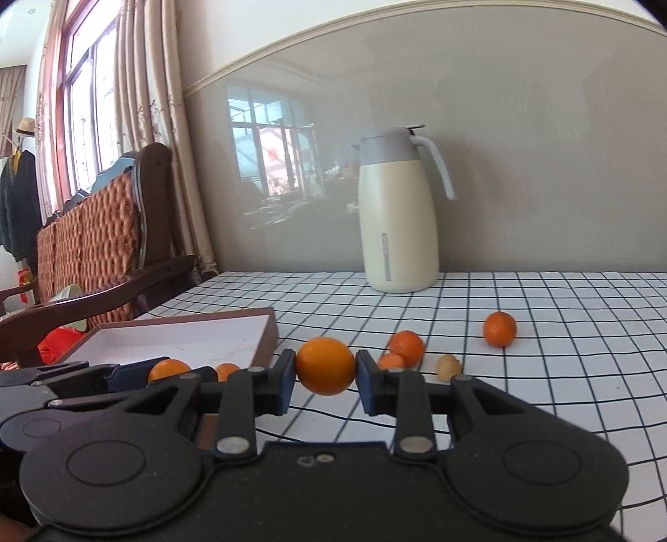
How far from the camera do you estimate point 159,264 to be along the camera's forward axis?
2.340 feet

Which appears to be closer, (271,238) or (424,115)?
(424,115)

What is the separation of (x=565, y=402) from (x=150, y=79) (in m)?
1.132

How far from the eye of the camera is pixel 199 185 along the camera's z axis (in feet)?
2.648

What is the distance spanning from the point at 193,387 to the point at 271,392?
2.5 centimetres

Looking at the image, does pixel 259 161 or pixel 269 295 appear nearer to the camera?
pixel 269 295

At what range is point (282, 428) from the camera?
0.256 m

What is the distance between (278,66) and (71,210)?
1.075 m

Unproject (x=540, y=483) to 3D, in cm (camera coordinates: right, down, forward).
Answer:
(4.0, 3.7, 3.8)

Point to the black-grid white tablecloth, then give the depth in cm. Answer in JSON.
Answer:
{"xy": [563, 334], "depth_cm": 29.7}

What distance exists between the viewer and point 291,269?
758mm

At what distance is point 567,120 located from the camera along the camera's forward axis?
0.380 m

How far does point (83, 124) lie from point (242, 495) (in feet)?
7.883

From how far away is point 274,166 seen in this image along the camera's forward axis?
2.247ft

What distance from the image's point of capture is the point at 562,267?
18.67 inches

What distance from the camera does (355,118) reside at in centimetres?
56.7

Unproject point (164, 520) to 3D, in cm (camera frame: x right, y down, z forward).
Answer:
(-2.6, 3.8, 3.4)

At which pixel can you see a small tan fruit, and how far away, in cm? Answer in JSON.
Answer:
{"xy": [448, 367], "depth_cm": 27.0}

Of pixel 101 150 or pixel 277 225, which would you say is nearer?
pixel 277 225
